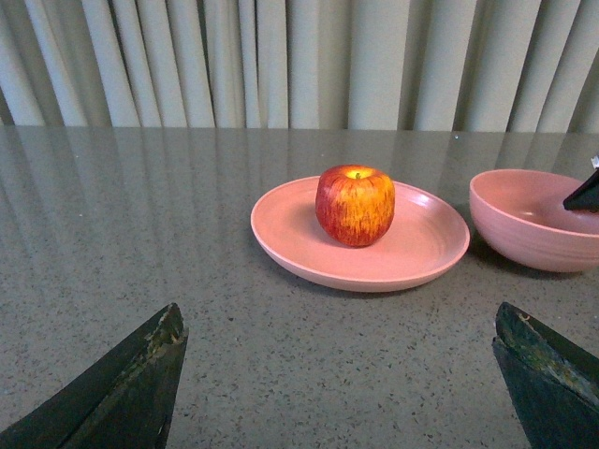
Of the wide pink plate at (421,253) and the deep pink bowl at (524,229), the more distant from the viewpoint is the wide pink plate.
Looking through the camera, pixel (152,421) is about 3in away.
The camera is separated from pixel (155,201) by 17in.
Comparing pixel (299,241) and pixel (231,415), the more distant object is pixel (299,241).
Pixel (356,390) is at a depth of 9in.
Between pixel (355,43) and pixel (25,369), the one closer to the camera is pixel (25,369).
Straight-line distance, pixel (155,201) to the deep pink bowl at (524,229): 15in.
